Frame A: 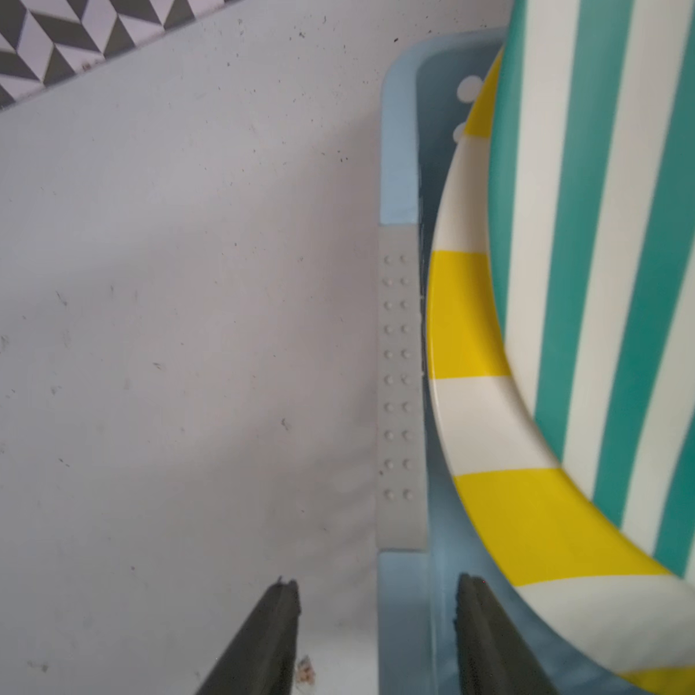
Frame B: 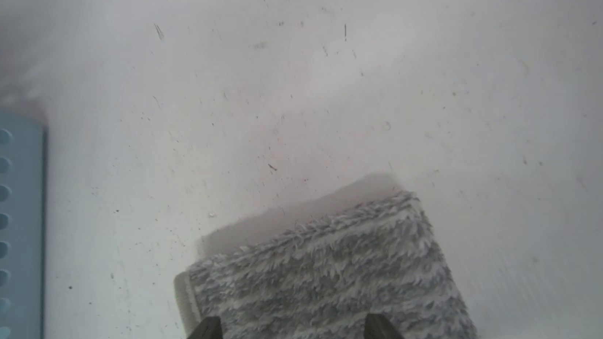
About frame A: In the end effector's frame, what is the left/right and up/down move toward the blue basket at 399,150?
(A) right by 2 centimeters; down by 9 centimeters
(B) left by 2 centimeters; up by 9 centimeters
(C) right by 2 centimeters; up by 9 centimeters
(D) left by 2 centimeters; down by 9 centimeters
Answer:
C
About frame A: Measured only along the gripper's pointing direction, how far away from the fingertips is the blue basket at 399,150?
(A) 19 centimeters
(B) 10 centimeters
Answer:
B
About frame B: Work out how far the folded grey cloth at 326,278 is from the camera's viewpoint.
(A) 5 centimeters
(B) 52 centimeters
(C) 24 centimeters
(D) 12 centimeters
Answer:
D
